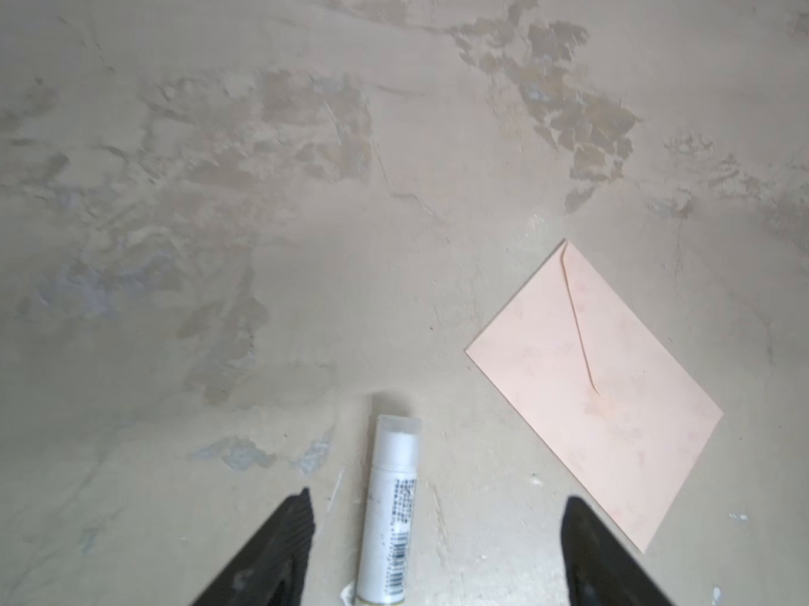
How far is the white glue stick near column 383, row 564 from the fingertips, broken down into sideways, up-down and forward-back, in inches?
1.0 to the left, 4.7 down, 2.5 forward

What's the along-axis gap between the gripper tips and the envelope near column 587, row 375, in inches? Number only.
6.0

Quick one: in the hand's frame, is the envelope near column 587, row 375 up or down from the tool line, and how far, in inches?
3.1 down

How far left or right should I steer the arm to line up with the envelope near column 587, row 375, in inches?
4.2 to the right

